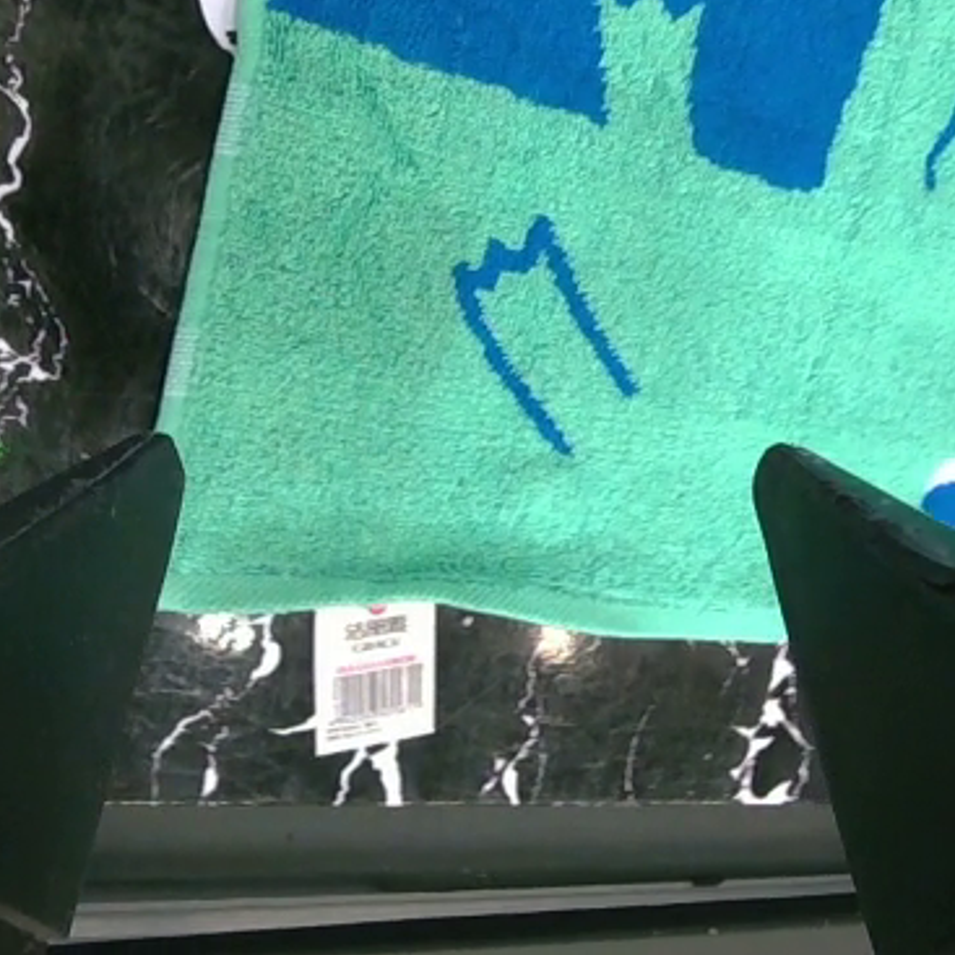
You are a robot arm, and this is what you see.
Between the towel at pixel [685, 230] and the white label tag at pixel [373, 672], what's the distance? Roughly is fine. 5 inches.
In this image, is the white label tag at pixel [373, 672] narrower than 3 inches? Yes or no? Yes.
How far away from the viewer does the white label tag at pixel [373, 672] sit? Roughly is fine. 10 inches.
